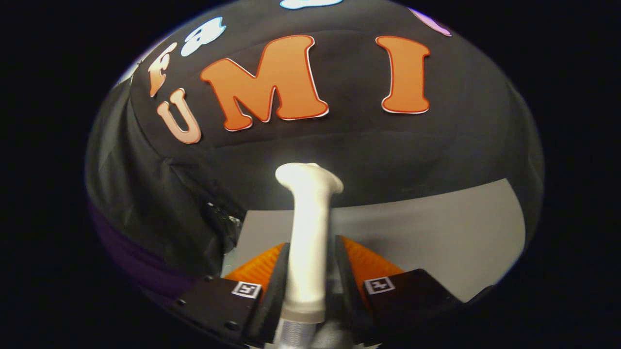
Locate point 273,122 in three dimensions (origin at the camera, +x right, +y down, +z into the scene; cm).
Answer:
(-13.5, -21.7, 47.5)

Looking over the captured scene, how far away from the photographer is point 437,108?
352 mm

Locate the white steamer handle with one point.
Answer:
[309, 228]

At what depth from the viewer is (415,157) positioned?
52.7 centimetres

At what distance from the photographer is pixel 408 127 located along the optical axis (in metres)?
0.438

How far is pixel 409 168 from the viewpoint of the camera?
575 mm

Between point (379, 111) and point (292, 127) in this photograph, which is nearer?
point (379, 111)

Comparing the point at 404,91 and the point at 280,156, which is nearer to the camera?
the point at 404,91

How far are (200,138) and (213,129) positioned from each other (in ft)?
0.353

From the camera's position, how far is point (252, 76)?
1.116ft

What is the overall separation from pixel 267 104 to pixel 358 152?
1.195ft

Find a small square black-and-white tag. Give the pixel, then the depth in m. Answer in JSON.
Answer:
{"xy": [246, 289], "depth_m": 0.055}

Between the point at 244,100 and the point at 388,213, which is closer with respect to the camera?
the point at 388,213

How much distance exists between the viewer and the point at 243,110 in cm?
43.3

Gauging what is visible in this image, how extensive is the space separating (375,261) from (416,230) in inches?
5.20

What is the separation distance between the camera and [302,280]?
94 millimetres

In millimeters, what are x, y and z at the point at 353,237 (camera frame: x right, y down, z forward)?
(51, 87, 194)

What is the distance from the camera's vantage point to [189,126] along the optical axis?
47.7cm

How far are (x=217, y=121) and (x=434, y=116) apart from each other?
768 mm
